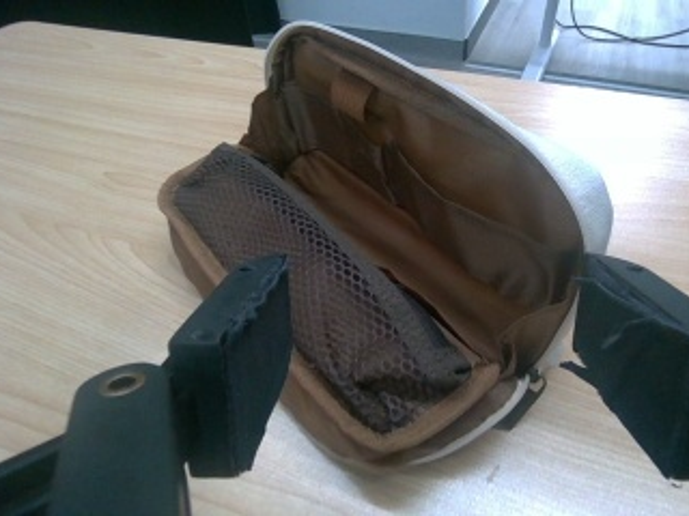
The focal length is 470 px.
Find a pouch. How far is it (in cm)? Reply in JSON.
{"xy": [433, 216], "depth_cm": 24.0}
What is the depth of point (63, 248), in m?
0.297
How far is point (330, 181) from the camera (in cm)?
31.0
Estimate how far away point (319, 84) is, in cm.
25.3
